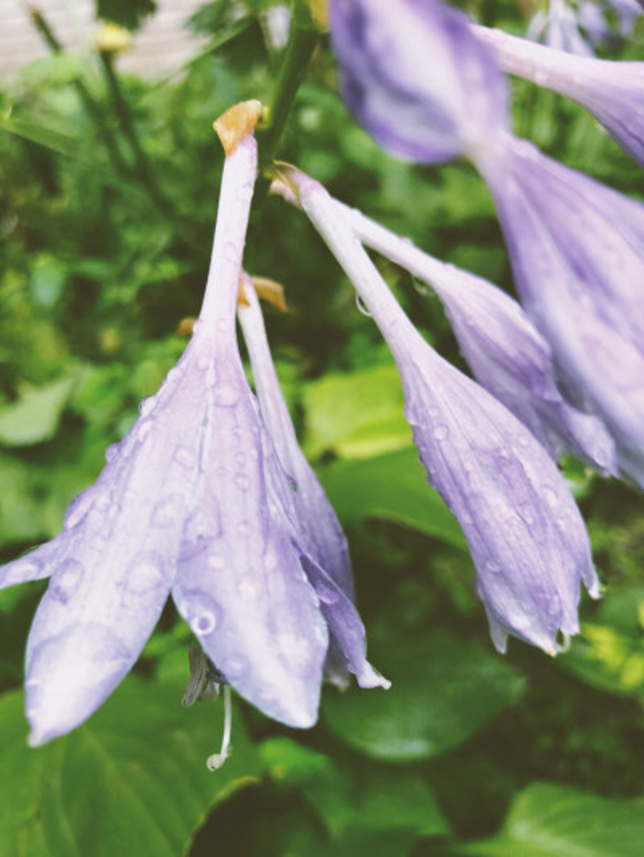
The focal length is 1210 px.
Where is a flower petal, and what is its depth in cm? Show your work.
Pixel: (116, 560)
Edge pixels: (39, 743), (197, 351)
Apparent span = √((197 − 39)² + (743 − 351)²) = 423 px
Actual span ≈ 3.5 cm
Depth = focal length × actual span ÷ apparent span = 1210 × 3.5 ÷ 423 = 10.0 cm
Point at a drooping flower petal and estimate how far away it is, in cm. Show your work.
Pixel: (245, 508)
Edge pixels: (240, 142), (264, 711)
Apparent span = √((264 − 240)² + (711 − 142)²) = 570 px
Actual span ≈ 4.8 cm
Depth = focal length × actual span ÷ apparent span = 1210 × 4.8 ÷ 570 = 10.2 cm
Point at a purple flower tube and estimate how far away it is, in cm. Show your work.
Pixel: (475, 463)
Edge pixels: (292, 169), (572, 632)
Apparent span = √((572 − 292)² + (632 − 169)²) = 541 px
Actual span ≈ 4.9 cm
Depth = focal length × actual span ÷ apparent span = 1210 × 4.9 ÷ 541 = 11.0 cm
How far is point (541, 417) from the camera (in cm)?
11.3
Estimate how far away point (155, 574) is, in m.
0.100
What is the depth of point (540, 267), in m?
0.098
